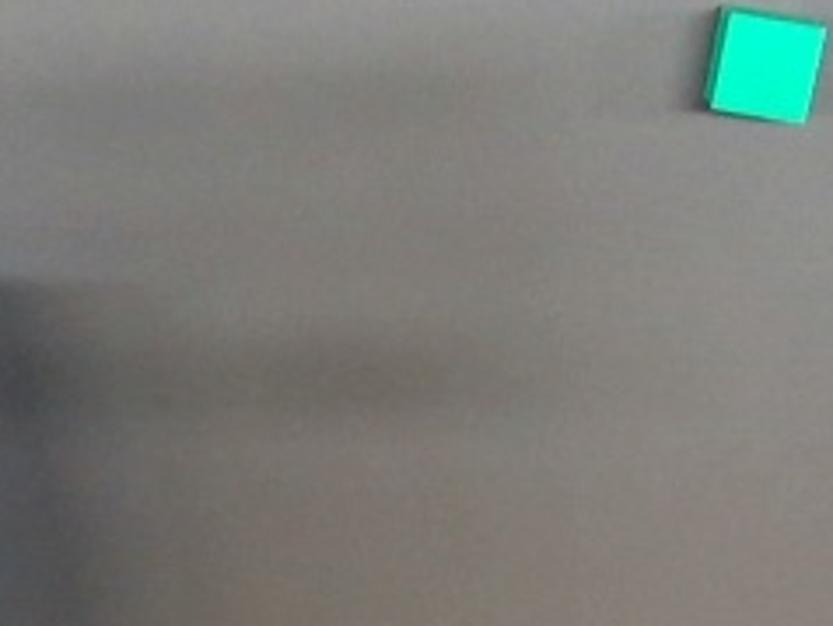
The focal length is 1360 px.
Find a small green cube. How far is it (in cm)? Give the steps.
Pixel: (768, 57)
Edges: (715, 57), (815, 75)
Apparent size = sqrt((815 - 715)^2 + (75 - 57)^2) = 102 px
Physical size ≈ 3.7 cm
Depth = focal length * physical size / apparent size = 1360 * 3.7 / 102 = 49.3 cm
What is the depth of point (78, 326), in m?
0.576
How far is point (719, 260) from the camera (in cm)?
54.6
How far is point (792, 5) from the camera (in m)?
0.507
